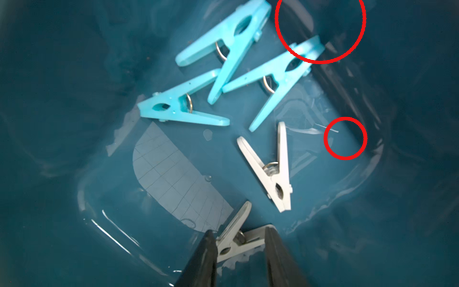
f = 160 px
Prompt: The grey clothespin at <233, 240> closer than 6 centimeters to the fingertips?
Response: Yep

